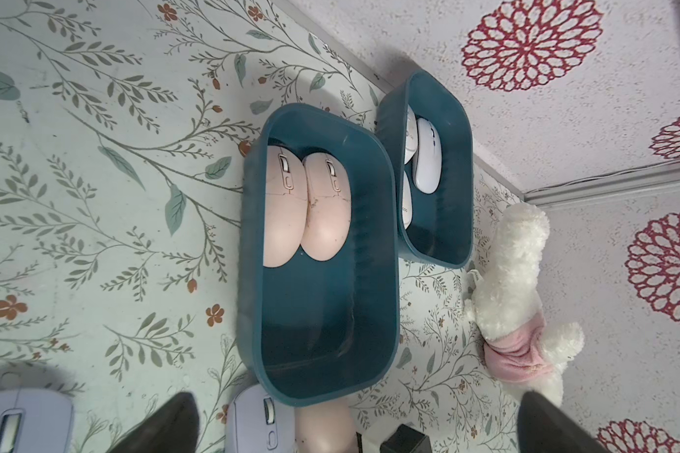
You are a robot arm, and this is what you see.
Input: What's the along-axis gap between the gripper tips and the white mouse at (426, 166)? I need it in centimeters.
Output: 42.4 cm
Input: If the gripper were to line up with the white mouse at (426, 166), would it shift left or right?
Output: Right
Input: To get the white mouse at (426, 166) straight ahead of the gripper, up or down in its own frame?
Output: Down
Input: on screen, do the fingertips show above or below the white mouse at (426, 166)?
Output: Below
